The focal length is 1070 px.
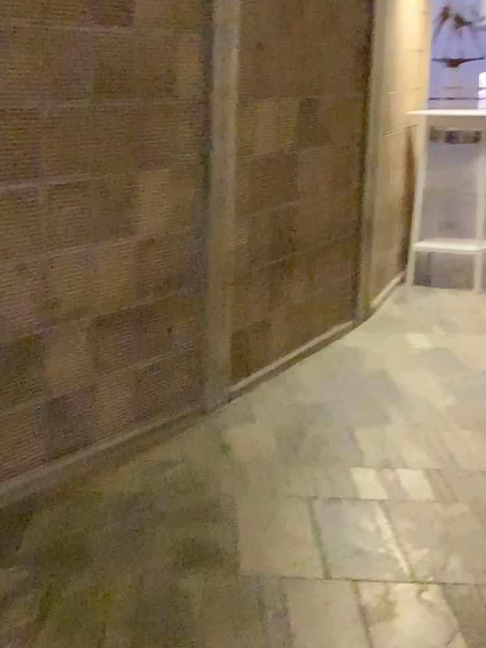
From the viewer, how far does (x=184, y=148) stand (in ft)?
13.8

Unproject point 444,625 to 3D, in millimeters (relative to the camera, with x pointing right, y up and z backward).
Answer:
(528, -794, -2881)

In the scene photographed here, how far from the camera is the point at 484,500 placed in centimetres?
374

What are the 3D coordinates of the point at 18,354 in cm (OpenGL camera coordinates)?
(-75, -10, -354)

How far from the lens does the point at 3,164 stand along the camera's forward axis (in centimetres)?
335

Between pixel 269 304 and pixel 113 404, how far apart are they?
1212mm

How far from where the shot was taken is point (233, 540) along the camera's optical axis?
11.0ft

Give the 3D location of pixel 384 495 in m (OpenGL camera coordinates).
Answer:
(0.49, -0.59, -3.76)

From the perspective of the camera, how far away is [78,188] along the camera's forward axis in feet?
12.1

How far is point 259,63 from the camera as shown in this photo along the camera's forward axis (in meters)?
4.66

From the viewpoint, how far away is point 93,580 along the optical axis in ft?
10.0

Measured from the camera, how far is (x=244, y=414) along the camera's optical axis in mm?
4521

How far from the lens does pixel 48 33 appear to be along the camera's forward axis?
3.44 m
